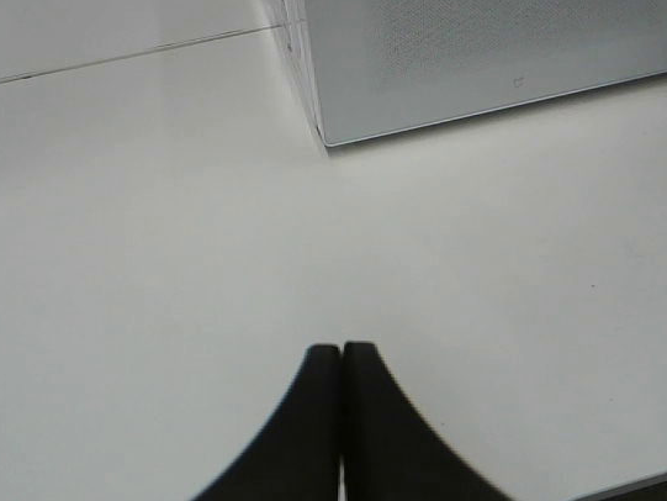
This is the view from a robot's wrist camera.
camera-to-surface at [333, 136] distance: 52.8 cm.
the surface at [282, 434] observed depth: 8.4 cm.
farther item, the surface at [278, 91] vs the surface at [233, 318]: The surface at [278, 91].
the surface at [610, 189] range from camera: 48.3 cm.
the surface at [536, 138] z-depth: 53.3 cm.
range the surface at [536, 138] to the surface at [333, 136]: 17.9 cm.
